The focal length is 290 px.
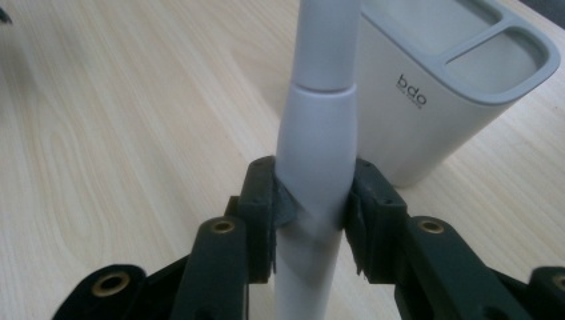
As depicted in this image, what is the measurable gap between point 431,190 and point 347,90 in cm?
19.5

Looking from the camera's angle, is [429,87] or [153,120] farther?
[153,120]

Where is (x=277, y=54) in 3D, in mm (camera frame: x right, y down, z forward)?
(-4, -111, 299)

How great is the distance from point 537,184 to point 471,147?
60 mm

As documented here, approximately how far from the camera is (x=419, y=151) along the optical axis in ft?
0.61

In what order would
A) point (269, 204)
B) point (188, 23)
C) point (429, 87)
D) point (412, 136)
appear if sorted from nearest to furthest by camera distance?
point (269, 204)
point (429, 87)
point (412, 136)
point (188, 23)

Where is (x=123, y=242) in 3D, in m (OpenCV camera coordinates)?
(-0.114, 0.059, 0.208)

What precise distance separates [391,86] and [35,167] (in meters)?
0.27

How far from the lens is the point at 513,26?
16.5 centimetres

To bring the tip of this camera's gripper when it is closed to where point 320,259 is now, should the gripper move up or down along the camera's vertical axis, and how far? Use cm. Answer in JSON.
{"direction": "down", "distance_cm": 2.7}

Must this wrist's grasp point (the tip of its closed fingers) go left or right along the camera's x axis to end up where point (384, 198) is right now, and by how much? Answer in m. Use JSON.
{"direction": "right", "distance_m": 0.018}

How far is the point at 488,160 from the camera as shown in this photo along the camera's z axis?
252mm

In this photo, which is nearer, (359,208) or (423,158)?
(359,208)

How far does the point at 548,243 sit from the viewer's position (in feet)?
0.72

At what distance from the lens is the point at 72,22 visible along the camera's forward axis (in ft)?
1.01

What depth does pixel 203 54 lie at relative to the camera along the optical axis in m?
0.29

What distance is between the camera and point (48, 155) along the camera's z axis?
23.5 cm

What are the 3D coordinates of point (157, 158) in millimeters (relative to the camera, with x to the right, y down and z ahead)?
(-102, -2, 239)

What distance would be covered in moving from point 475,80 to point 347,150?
0.521 feet

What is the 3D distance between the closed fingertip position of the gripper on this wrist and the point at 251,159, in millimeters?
134

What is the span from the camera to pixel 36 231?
0.21 metres

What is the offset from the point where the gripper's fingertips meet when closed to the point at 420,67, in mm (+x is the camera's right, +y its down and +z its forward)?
(63, -56, 36)

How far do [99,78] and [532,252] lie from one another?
1.303 ft

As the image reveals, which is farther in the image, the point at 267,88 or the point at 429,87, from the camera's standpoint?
the point at 267,88

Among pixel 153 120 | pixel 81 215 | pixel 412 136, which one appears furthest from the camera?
pixel 153 120

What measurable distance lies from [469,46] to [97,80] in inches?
11.84

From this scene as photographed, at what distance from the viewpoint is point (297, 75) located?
7.7 centimetres
